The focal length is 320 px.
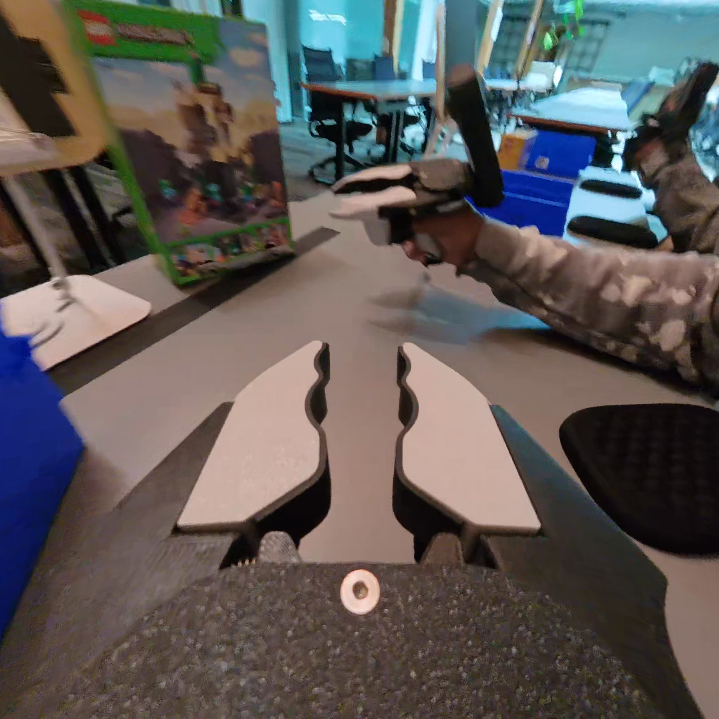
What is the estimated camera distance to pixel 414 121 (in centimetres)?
413.5

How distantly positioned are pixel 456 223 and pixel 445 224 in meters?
0.013

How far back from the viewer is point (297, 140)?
15.878 ft

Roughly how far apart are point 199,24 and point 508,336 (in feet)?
1.581

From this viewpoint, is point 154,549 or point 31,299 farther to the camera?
point 31,299

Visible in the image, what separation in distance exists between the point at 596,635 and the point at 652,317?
16.29 inches

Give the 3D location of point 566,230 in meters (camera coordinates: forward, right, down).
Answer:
(0.765, 0.495, -0.305)

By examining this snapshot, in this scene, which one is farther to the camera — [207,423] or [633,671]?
[207,423]

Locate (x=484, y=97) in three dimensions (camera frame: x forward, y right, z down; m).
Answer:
(0.283, 0.108, -0.225)

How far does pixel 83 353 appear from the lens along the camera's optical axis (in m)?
0.348

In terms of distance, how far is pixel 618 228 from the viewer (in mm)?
727

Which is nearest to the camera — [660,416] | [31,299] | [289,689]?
[289,689]

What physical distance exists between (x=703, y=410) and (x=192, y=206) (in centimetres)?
60.7

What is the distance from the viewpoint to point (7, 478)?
185mm

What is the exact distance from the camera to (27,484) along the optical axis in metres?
0.201

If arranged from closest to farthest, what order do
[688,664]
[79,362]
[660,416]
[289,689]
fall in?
[289,689] < [688,664] < [660,416] < [79,362]

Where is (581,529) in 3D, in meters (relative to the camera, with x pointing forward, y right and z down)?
(0.060, 0.043, 0.033)

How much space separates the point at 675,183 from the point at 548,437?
32.52 inches

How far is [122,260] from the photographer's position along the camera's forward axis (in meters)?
1.369

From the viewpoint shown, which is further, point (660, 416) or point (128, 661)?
point (660, 416)

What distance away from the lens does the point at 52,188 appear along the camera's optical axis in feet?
4.903

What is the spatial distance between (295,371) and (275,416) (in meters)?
0.022

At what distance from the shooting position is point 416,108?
4.299 meters
